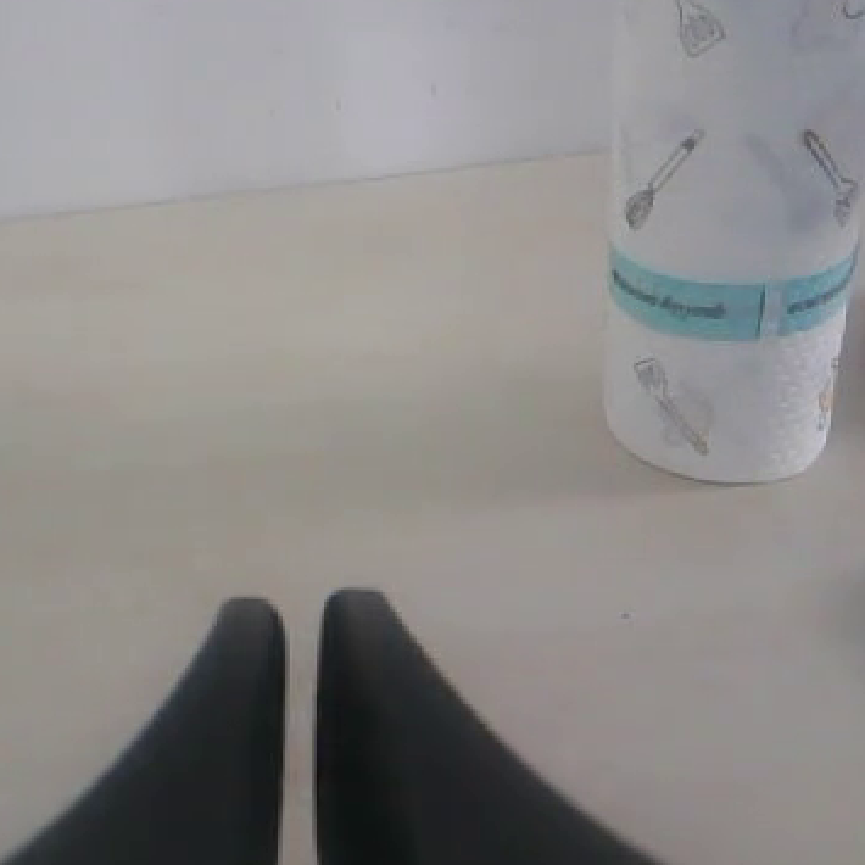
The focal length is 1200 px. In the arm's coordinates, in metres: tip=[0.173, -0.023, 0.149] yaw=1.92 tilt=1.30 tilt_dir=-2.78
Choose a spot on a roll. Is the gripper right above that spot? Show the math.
Roll: at (744, 203)
Spot straight below the gripper: below the picture
Gap right in the picture ≈ 0.129 m
Gap up in the picture ≈ 0.257 m
Picture right, in the arm's axes = (cos(yaw), sin(yaw)) = (cos(1.92), sin(1.92)) = (-0.342, 0.940)
Picture up, in the arm's axes = (-sin(yaw), cos(yaw)) = (-0.940, -0.342)
Move = gap right · picture right + gap up · picture up = 0.129 · (-0.342, 0.940) + 0.257 · (-0.940, -0.342) = (-0.286, 0.033) m
Goal = tip + move = (0.173, -0.023) + (-0.286, 0.033) = (-0.113, 0.010) m
Distance to move = √((-0.286)² + 0.033²) = 0.288 m
Lined up (within 0.02 m)? 0.288 ≥ 0.02, so no
